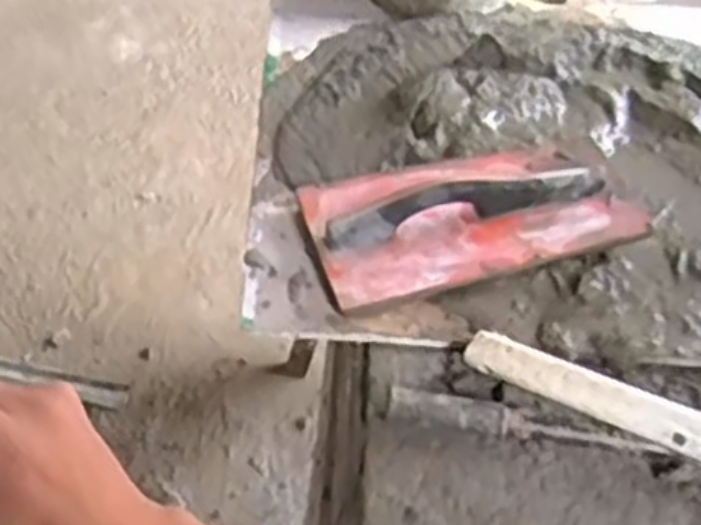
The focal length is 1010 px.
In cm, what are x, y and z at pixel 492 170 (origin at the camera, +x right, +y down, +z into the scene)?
(13.1, -8.8, 100.3)

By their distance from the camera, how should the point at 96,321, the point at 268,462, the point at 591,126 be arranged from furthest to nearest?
the point at 96,321
the point at 268,462
the point at 591,126

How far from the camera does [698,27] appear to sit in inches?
51.24

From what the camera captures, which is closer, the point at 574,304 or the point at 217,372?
the point at 574,304

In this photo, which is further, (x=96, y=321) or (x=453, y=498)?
(x=96, y=321)

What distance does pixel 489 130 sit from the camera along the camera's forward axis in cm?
105.5

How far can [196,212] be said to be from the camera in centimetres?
226.3

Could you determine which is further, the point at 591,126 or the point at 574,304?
the point at 591,126

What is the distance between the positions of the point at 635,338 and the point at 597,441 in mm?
125

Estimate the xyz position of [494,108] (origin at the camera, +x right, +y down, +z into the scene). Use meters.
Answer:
(0.142, -0.158, 1.080)

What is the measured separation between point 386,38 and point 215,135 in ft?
4.420

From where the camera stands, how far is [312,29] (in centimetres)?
125.6

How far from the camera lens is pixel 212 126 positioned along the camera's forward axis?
2.514 meters

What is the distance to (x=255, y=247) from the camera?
947 mm

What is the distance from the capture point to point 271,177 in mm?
1028

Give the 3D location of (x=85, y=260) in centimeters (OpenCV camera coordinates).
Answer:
(-56.4, -0.2, 208.5)

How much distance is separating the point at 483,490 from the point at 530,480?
40 mm

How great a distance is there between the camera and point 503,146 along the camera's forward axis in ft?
3.428

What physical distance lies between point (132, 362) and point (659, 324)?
1222 mm

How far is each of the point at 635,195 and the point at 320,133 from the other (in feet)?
1.028

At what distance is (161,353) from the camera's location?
1939 mm

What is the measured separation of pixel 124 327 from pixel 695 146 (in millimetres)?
1226

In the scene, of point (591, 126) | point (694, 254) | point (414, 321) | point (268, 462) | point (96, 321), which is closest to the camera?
point (414, 321)
